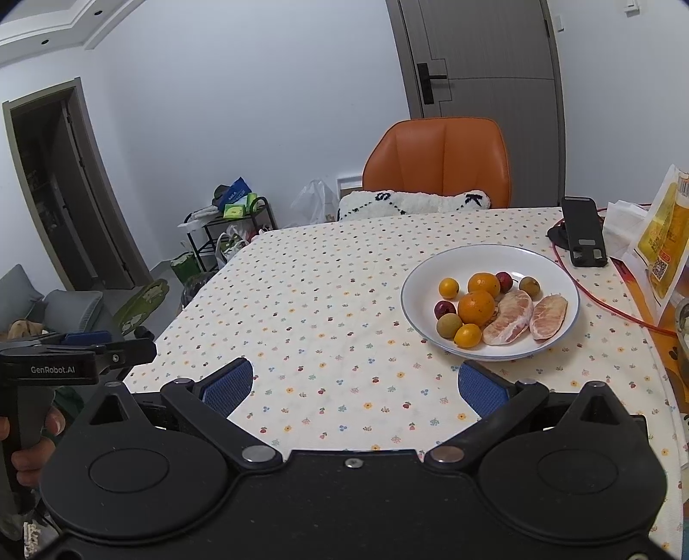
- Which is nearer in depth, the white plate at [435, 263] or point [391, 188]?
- The white plate at [435, 263] is closest.
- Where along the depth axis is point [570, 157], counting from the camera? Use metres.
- It's about 1.368 metres away.
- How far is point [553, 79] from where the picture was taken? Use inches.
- It's roughly 48.0 inches from the lens.
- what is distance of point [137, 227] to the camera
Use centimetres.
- 232.9 centimetres or so.
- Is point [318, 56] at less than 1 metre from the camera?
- no
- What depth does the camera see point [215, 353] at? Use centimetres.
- Estimated at 40.0 centimetres.
